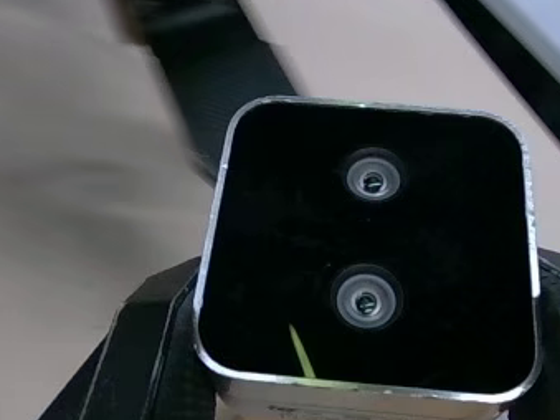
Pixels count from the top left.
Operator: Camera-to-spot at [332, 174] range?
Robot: 9.1 centimetres
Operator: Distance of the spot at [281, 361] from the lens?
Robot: 7.9 centimetres
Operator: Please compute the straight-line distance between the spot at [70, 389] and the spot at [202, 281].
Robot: 2.0 centimetres
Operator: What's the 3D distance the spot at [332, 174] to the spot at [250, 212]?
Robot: 1.3 centimetres
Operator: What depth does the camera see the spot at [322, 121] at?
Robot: 9.4 centimetres
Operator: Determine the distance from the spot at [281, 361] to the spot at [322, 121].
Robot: 3.5 centimetres
